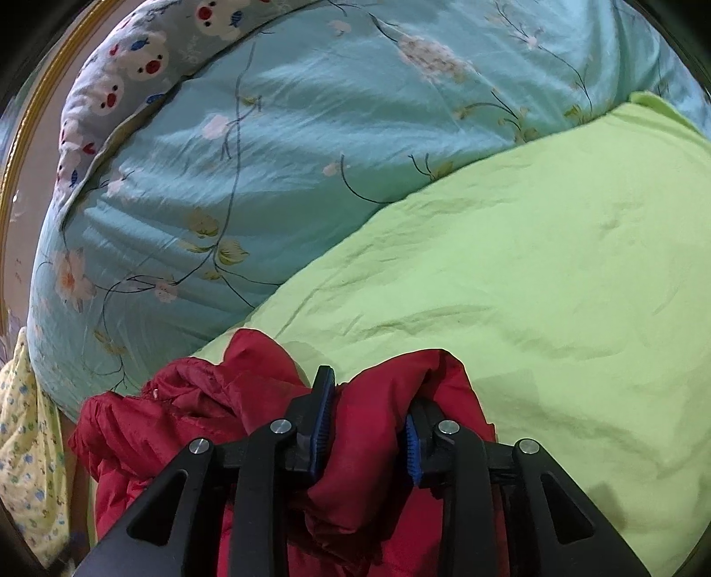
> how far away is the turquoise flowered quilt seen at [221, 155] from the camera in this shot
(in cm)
22.0 centimeters.
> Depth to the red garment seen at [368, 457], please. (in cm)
7.7 centimeters.
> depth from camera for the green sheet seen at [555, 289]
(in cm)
14.4 centimeters.
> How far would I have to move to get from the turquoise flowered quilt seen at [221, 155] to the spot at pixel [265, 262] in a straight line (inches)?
5.0 inches.
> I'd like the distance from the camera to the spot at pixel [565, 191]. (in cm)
17.8 centimeters.
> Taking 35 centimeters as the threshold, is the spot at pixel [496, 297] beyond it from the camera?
No.
